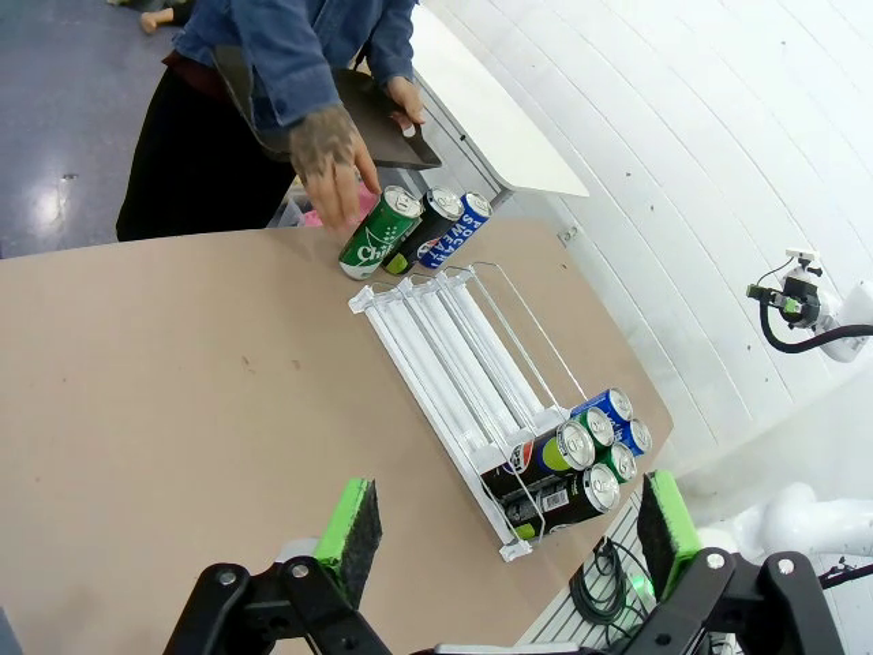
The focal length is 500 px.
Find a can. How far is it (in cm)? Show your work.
Pixel: (396, 212)
Endpoints: (362, 222), (395, 245)
Size in pixels = sqrt((395 - 362)^2 + (245 - 222)^2) = 40 px
Real size: about 4.9 cm
Distance from the camera = focal length * real size / size in pixels = 500 * 4.9 / 40 = 61.2 cm
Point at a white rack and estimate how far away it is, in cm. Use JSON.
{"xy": [483, 408], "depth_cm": 65.8}
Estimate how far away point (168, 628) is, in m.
0.308
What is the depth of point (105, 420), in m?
0.364
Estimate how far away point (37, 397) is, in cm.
32.9
